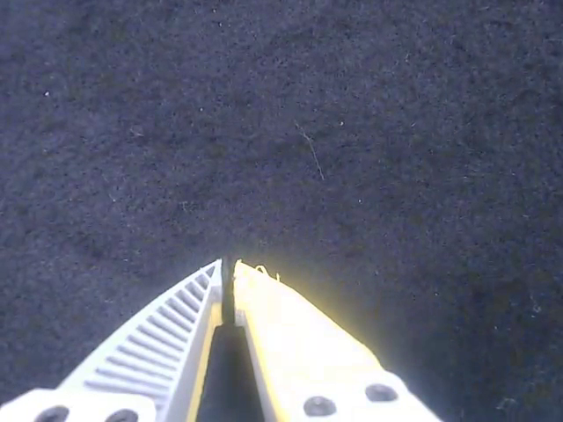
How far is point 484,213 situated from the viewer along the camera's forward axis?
0.14 metres

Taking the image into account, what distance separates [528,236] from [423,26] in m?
0.09

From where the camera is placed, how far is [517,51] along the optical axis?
0.493 ft

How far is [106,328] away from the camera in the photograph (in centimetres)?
14.1

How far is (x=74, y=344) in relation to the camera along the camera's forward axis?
14.1cm

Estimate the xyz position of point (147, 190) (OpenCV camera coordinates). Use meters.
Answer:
(-0.045, -0.006, 0.147)

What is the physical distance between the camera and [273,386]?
77mm

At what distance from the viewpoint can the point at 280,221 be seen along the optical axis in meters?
0.14

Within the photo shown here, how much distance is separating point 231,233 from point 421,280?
69 mm

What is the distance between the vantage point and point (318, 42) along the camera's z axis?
0.499 ft

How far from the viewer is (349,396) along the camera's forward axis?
72 millimetres

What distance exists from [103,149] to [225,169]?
0.05 meters

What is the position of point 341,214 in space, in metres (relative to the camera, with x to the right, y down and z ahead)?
(0.025, 0.003, 0.144)

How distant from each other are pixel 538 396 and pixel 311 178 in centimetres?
10.8

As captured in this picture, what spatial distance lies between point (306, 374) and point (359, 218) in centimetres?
7.5

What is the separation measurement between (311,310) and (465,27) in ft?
0.41

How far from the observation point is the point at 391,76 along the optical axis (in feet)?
0.49

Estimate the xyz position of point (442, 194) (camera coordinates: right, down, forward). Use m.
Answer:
(0.061, -0.004, 0.144)
